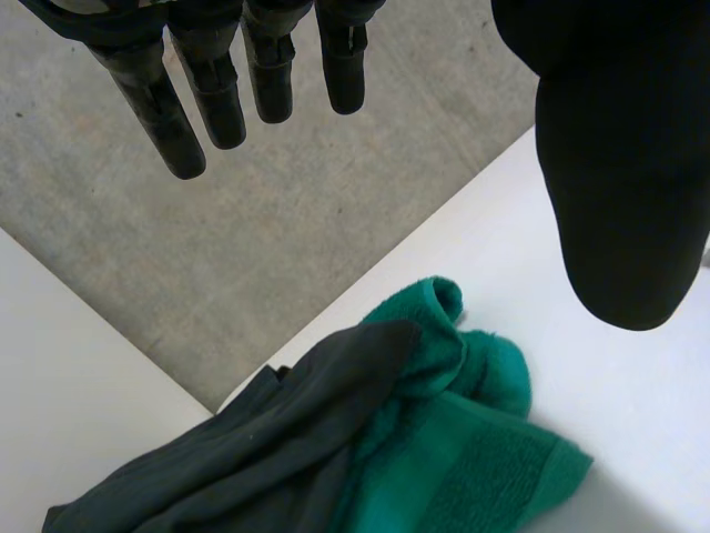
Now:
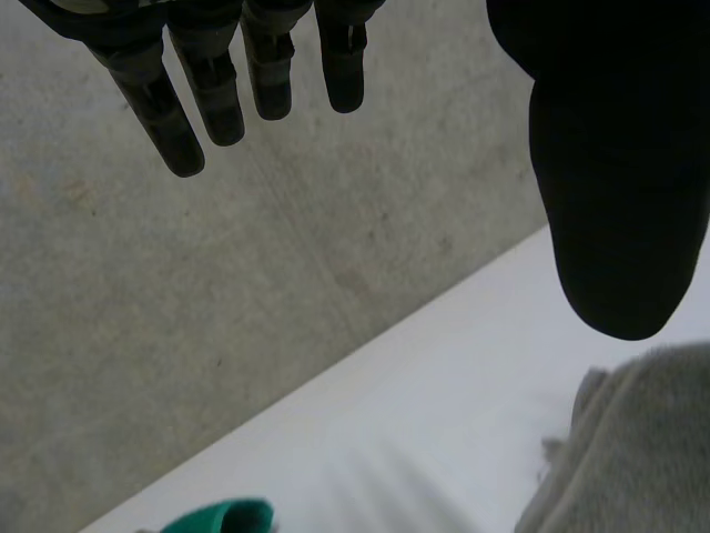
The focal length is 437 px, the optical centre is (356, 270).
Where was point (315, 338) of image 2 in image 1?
[429, 172]
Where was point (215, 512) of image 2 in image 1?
[421, 285]
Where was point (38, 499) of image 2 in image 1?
[209, 352]
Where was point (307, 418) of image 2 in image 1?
[446, 238]
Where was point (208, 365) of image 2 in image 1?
[329, 215]
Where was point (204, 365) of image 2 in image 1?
[326, 215]
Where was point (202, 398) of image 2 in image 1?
[330, 247]
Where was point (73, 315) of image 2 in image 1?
[196, 183]
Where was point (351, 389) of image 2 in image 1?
[485, 204]
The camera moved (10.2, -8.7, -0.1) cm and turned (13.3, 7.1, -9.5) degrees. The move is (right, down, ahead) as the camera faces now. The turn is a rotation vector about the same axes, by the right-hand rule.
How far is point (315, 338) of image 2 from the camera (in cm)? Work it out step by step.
Match in image 1: (429, 172)
Lens distortion: small
Corrected for the turn = (429, 172) rotated by (-13.3, -7.1, 9.5) degrees = (380, 284)
Shift in x = 380 − 315 = 65 px
Pixels from centre = 380 − 356 = 24 px
Depth = (focal length × move right − pixels from centre × move ahead) / shift = (437 × 10.2 − 24 × (-0.1)) / 65 = (4457.4 − (-2.4)) / 65 = 4459.8 / 65 = 68.6 cm
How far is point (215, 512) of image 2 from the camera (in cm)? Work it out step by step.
Match in image 1: (421, 285)
Lens distortion: small
Corrected for the turn = (421, 285) rotated by (-13.3, -7.1, 9.5) degrees = (356, 395)
Shift in x = 356 − 215 = 141 px
Pixels from centre = 356 − 356 = 0 px
Depth = (focal length × move right − pixels from centre × move ahead) / shift = (437 × 10.2 − 0 × (-0.1)) / 141 = (4457.4 − 0) / 141 = 4457.4 / 141 = 31.6 cm
